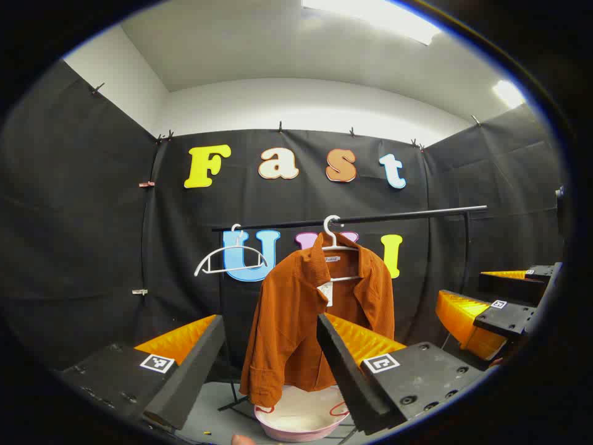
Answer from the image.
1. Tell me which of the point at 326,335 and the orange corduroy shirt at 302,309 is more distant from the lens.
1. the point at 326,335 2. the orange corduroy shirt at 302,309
2
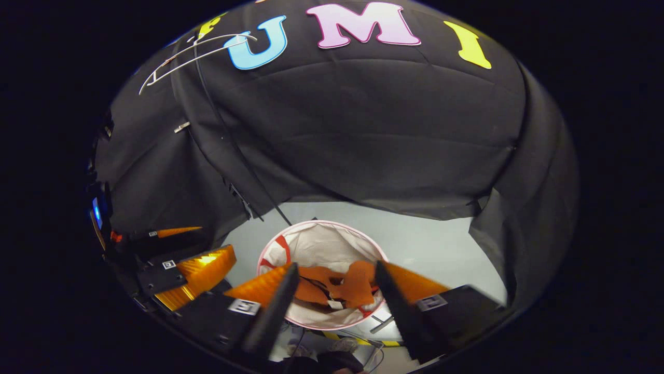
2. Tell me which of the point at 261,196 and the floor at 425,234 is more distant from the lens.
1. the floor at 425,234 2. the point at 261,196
2
